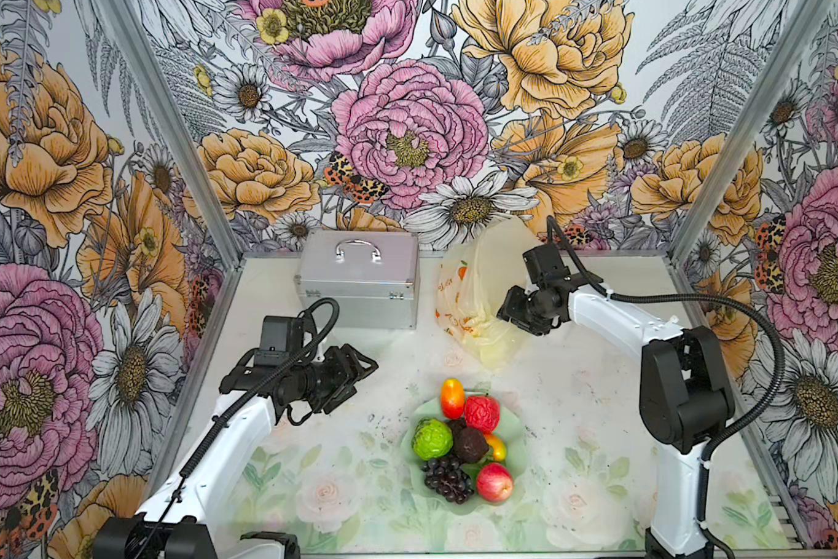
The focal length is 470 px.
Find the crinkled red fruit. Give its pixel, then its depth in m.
(481, 412), 0.851 m
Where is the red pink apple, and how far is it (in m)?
(493, 478), 0.765 m
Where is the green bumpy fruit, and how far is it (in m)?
(431, 437), 0.807 m
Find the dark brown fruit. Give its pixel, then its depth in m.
(470, 446), 0.804 m
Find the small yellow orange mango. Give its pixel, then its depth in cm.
(498, 449), 84.4 cm
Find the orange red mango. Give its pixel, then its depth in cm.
(453, 389), 87.0 cm
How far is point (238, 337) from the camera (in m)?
1.082
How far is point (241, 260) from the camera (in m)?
1.267
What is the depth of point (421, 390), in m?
0.991
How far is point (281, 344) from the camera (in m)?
0.656
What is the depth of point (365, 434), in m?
0.923
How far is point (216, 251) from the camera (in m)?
1.213
